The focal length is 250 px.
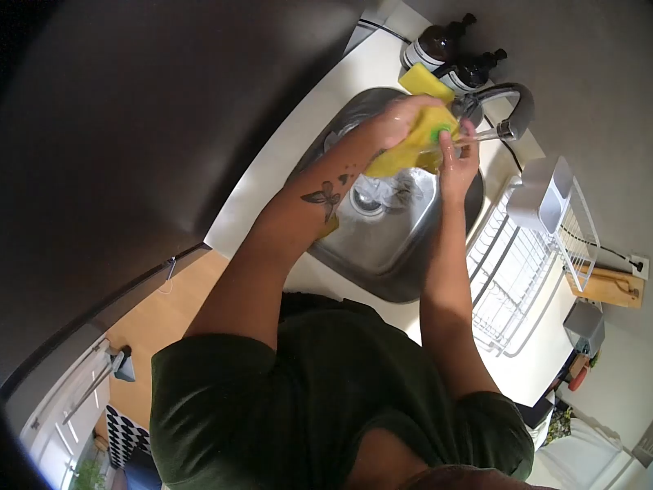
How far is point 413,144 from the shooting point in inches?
14.21

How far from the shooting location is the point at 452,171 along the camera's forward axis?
1.084 ft

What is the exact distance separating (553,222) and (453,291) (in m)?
0.24

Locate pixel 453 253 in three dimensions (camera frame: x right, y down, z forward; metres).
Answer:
(0.195, 0.013, 0.353)

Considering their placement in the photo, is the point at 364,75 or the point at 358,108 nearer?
the point at 364,75

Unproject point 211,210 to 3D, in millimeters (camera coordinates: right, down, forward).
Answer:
(-205, -61, 411)

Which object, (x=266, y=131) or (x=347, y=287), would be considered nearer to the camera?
(x=266, y=131)

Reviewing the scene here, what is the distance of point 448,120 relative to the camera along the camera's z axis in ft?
0.98

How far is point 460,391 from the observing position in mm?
237

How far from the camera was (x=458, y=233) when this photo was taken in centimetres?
35.4

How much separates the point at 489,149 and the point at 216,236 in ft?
2.04

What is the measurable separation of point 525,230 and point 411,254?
33.2 cm

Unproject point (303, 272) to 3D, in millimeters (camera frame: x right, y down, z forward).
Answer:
(-42, 50, 456)

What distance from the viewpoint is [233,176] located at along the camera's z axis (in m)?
0.41

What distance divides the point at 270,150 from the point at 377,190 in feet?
1.05

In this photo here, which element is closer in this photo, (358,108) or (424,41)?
(424,41)

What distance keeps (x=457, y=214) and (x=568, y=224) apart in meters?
0.60

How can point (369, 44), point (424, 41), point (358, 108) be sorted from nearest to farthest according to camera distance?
1. point (424, 41)
2. point (369, 44)
3. point (358, 108)

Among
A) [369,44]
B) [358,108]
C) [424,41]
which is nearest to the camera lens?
[424,41]

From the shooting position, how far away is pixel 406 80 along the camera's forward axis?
387 mm

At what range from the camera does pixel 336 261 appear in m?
0.63

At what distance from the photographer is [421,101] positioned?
0.29m

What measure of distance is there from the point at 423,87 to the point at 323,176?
280mm
